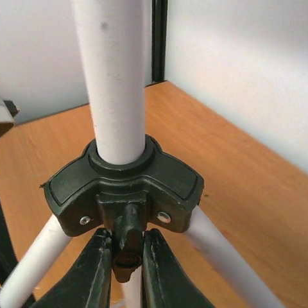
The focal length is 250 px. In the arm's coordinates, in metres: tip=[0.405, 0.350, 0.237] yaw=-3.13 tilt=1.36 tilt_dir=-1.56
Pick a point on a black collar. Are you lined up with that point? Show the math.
Black collar: pixel (124, 186)
Going straight down, the gripper lands at: (128, 238)
Error right in the image ≈ -0.001 m
Error up in the image ≈ 0.010 m
Image right, in the arm's axes = (cos(yaw), sin(yaw)) = (cos(-3.13), sin(-3.13)) = (-1.000, -0.012)
Image up, in the arm's axes = (-sin(yaw), cos(yaw)) = (0.012, -1.000)
Move = error right · image right + error up · image up = -0.001 · (-1.000, -0.012) + 0.010 · (0.012, -1.000) = (0.001, -0.010) m
Goal = tip + move = (0.405, 0.350) + (0.001, -0.010) = (0.406, 0.340) m
Distance to move = √(0.001² + (-0.010)²) = 0.010 m
Lined up (within 0.02 m)? 0.010 < 0.02, so yes
